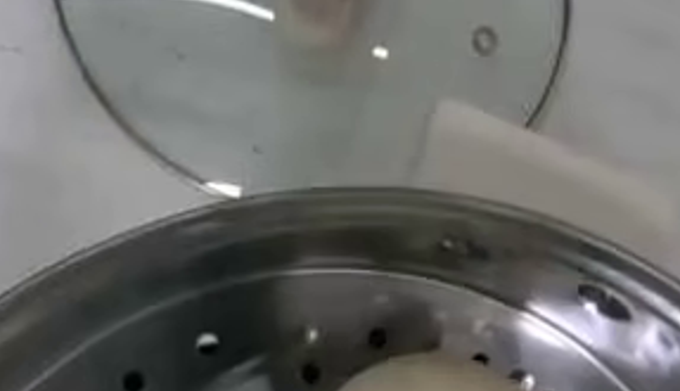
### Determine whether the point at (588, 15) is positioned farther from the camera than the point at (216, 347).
Yes.

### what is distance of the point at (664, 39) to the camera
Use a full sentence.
The range from the camera to the point at (664, 39) is 45.7 cm.

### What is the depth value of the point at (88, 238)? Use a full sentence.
Along the camera's viewing axis, the point at (88, 238) is 39.0 cm out.

